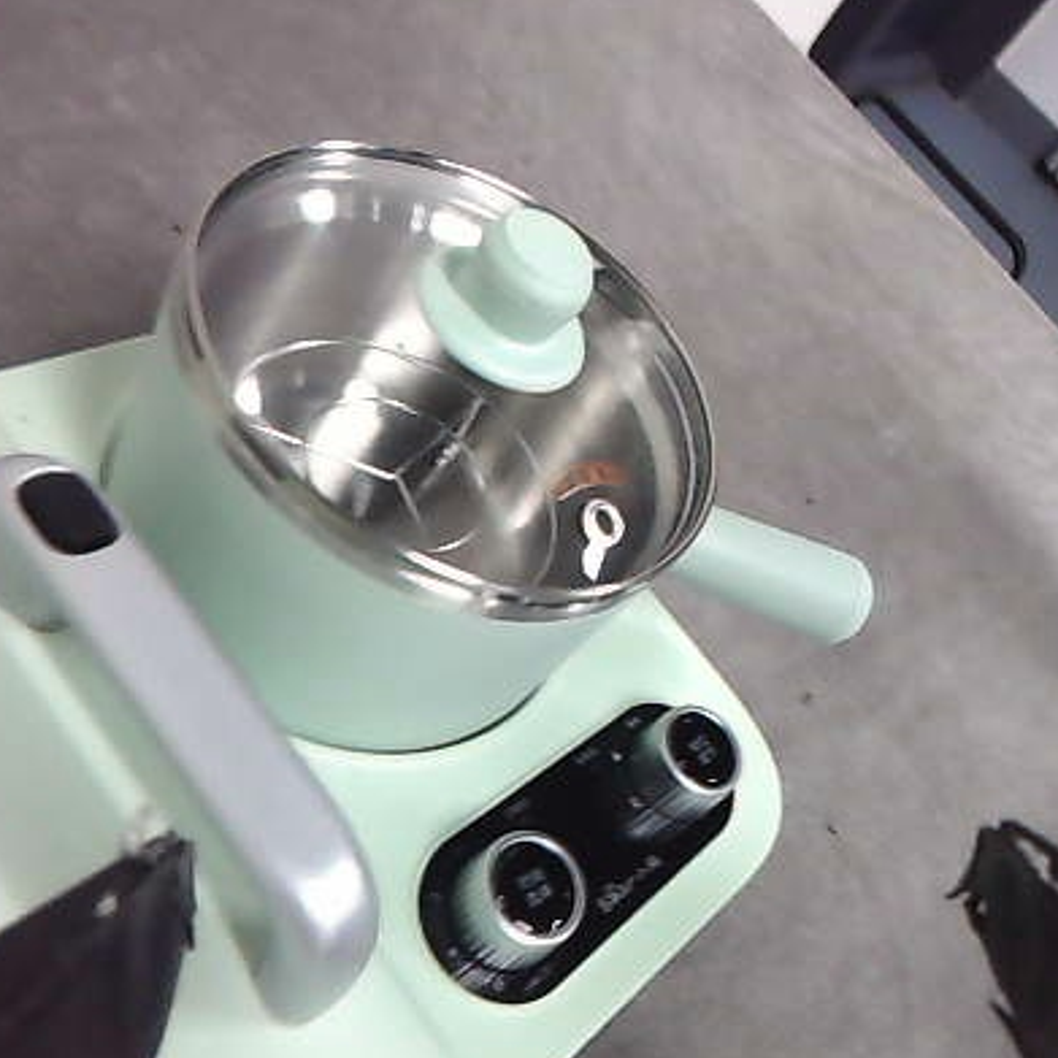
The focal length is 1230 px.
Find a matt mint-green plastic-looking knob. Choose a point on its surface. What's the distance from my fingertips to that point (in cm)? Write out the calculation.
Where the fingertips would meet: pixel (598, 867), depth ≈ 12.3 cm
Matt mint-green plastic-looking knob: pixel (504, 301), depth ≈ 30.6 cm
Forward = object depth - fingertip depth = 30.6 - 12.3 = 18.3 cm
Right of the fingertips ≈ -2.2 cm
Down from the fingertips ≈ -9.7 cm
Total distance = sqrt(forward^2 + right^2 + down^2) = sqrt(18.3^2 + (-2.2)^2 + (-9.7)^2) = 20.8 cm
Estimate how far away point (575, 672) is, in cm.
41.3
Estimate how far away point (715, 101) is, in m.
0.836
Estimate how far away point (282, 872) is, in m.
0.257
